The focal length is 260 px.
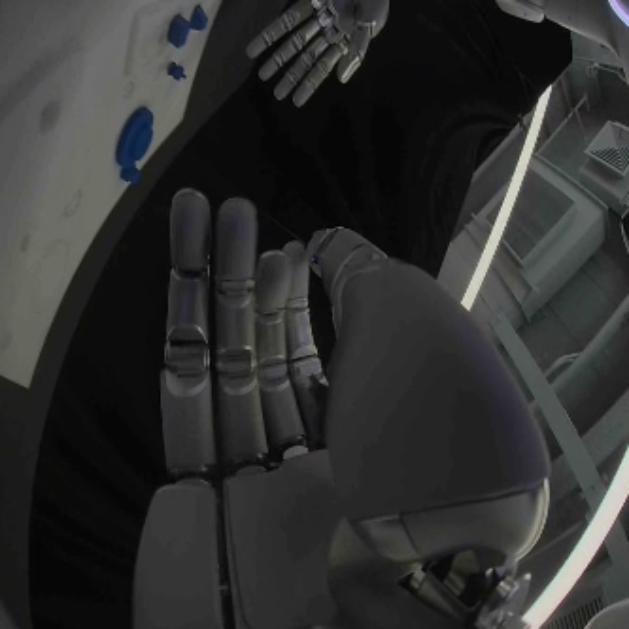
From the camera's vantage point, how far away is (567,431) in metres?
1.129

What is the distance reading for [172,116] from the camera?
0.343 meters

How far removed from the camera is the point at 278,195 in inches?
33.21

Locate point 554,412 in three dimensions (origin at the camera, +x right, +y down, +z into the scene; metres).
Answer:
(1.675, 0.609, 1.247)

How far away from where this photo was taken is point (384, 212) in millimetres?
984

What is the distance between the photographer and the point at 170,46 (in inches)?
7.87

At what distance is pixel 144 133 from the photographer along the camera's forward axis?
24.2 cm

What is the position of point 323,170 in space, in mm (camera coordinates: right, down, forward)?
(25, -399, 831)

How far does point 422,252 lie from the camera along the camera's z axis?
119.4 cm

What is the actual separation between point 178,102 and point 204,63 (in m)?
0.069

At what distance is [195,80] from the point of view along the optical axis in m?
0.337

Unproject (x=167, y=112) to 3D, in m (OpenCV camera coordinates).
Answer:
(-0.236, -0.240, 0.312)

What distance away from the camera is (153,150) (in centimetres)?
34.5
